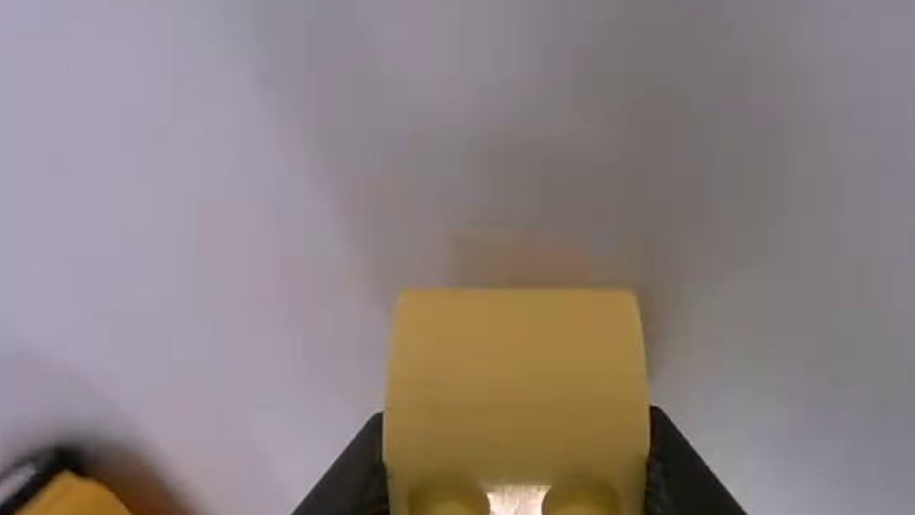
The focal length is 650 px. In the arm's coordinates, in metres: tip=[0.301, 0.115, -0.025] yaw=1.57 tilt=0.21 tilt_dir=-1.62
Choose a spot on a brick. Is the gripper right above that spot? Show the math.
Brick: pixel (517, 384)
Where the gripper would land: (519, 446)
Offset right in the picture ≈ 0.002 m
Offset up in the picture ≈ 0.020 m
Picture right, in the arm's axes = (cos(yaw), sin(yaw)) = (cos(1.57), sin(1.57)) = (0.001, 1.000)
Picture up, in the arm's axes = (-sin(yaw), cos(yaw)) = (-1.000, 0.001)
Move = offset right × picture right + offset up × picture up = 0.002 × (0.001, 1.000) + 0.020 × (-1.000, 0.001) = (-0.020, 0.002) m
New position = tip + move = (0.301, 0.115) + (-0.020, 0.002) = (0.281, 0.117) m
Distance to move = √((-0.020)² + 0.002²) = 0.02010 m
Lined up (within 0.02 m)? 0.02010 ≥ 0.02, so no
